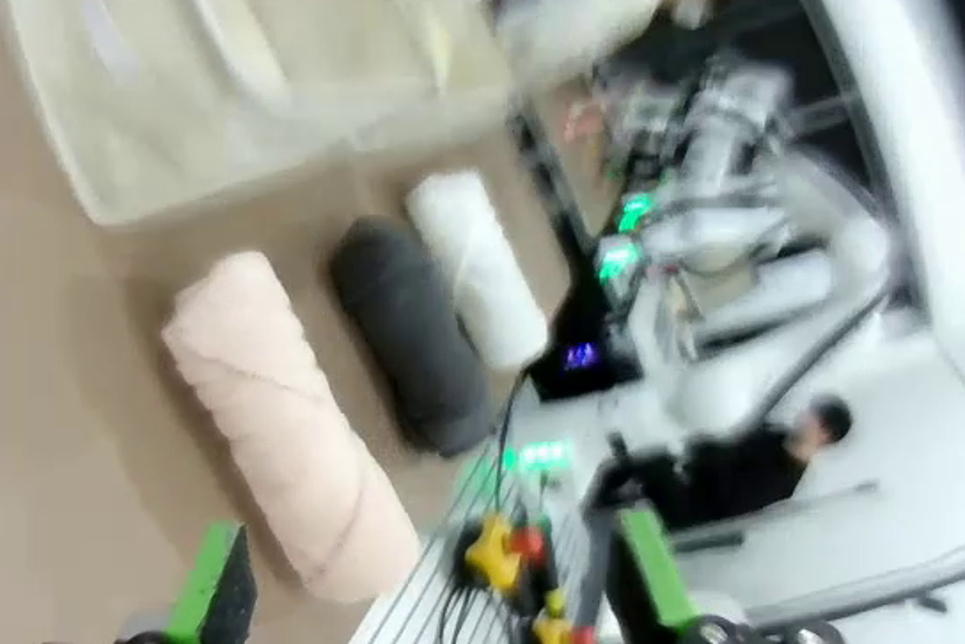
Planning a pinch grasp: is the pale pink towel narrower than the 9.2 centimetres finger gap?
yes
